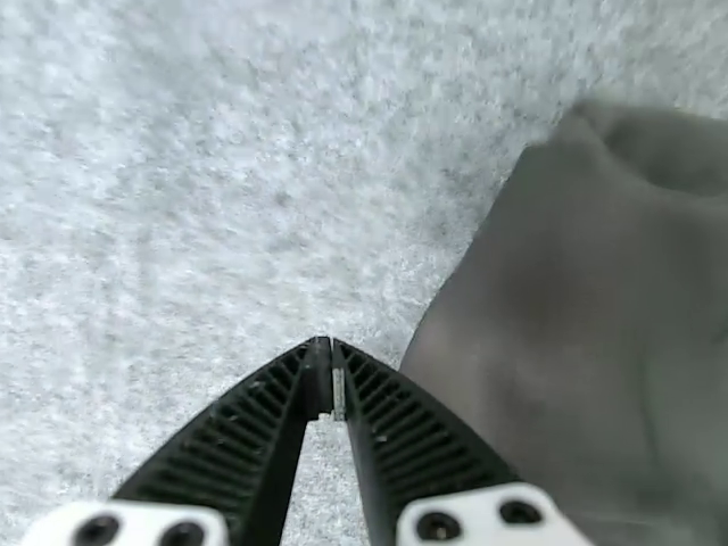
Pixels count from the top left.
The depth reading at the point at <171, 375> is 0.182 m.
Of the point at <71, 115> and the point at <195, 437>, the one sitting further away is the point at <71, 115>.
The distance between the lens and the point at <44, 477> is 0.205 m.
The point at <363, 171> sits 0.150 m from the camera.
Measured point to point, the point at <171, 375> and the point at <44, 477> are 0.076 m apart.
